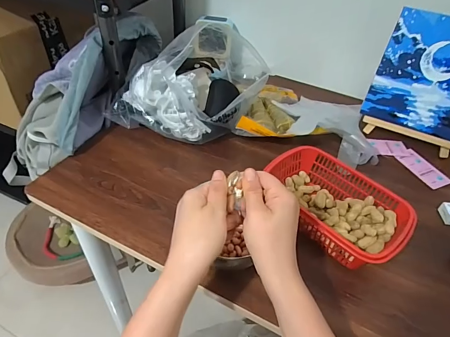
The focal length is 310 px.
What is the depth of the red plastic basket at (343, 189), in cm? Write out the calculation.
Edges: (268, 163), (400, 251)
True size ≈ 23.5 cm
Size in the image = √((400 - 268)² + (251 - 163)²) = 159 px
Depth = focal length × true size / size in the image = 310 × 23.5 / 159 = 45.8 cm
